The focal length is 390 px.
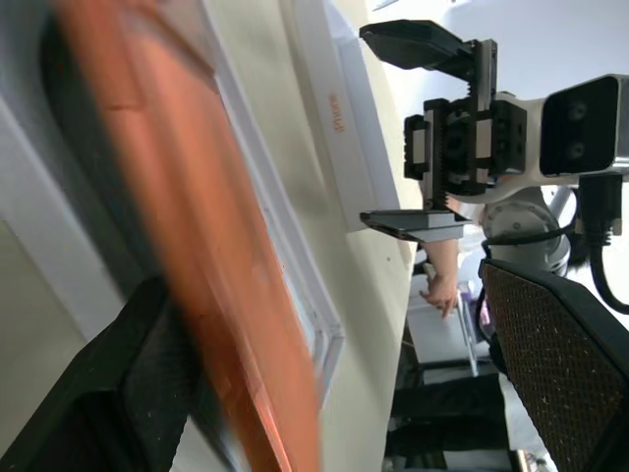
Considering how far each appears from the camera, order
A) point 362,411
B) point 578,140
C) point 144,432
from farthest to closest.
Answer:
point 362,411, point 578,140, point 144,432

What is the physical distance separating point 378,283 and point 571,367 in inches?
12.11

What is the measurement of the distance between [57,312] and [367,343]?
9.76 inches

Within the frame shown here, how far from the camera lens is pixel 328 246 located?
0.914 ft

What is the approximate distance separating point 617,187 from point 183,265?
0.202 metres

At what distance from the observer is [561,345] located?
0.068m

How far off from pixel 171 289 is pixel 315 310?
0.556 feet

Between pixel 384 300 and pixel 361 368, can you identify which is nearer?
pixel 361 368

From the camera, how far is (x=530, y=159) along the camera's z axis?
20.5cm

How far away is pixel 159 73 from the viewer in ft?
0.248

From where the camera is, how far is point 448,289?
952 millimetres

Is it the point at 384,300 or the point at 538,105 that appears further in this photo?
the point at 384,300

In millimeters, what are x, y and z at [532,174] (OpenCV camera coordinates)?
(116, -34, 205)

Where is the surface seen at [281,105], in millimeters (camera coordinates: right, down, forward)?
(-23, -89, 261)

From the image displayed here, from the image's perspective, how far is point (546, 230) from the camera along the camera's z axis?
294 mm

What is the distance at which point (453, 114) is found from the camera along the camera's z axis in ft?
0.729

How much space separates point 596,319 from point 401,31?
160mm

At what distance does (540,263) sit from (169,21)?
0.309 m

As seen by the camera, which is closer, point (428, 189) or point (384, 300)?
point (428, 189)

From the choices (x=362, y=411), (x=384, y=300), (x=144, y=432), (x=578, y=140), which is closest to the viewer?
(x=144, y=432)

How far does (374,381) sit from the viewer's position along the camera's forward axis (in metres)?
0.302

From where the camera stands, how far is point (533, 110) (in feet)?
0.662

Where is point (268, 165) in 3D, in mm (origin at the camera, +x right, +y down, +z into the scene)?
(-24, -37, 200)
